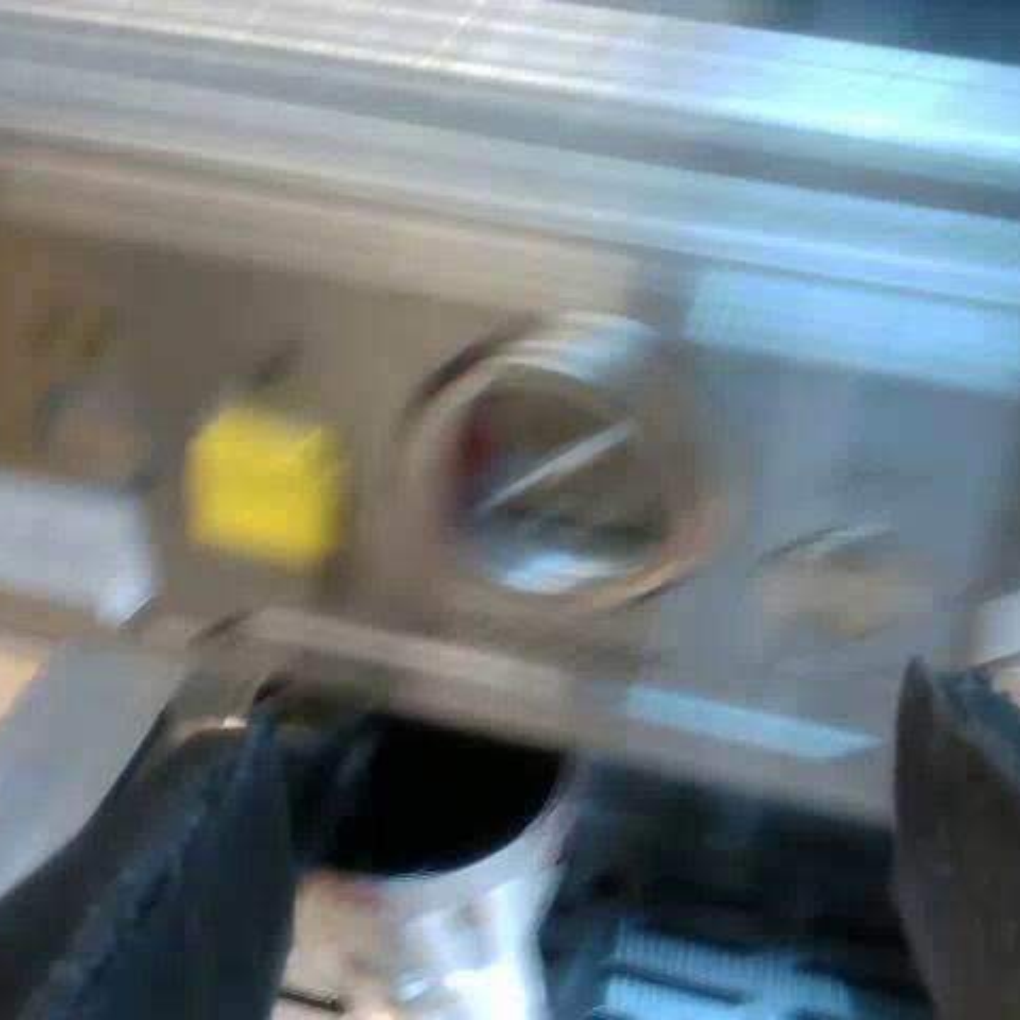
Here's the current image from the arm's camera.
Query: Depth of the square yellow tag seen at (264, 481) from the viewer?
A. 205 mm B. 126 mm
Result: A
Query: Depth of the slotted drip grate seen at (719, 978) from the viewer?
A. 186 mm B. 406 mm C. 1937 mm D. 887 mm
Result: B
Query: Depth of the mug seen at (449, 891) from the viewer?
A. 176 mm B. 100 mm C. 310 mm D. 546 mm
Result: C
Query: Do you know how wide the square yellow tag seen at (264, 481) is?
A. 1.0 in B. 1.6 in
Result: A
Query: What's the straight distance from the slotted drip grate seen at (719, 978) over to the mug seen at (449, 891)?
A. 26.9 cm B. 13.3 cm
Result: B
